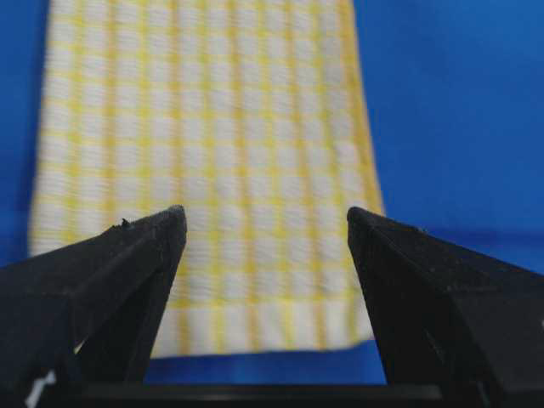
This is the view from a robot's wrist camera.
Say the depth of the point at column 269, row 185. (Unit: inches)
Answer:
9
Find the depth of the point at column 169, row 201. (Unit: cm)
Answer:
22
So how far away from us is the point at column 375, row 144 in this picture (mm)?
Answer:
243
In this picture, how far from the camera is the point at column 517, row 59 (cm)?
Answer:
27
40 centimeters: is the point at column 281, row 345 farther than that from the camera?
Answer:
No
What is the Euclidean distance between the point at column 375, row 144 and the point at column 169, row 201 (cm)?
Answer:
10
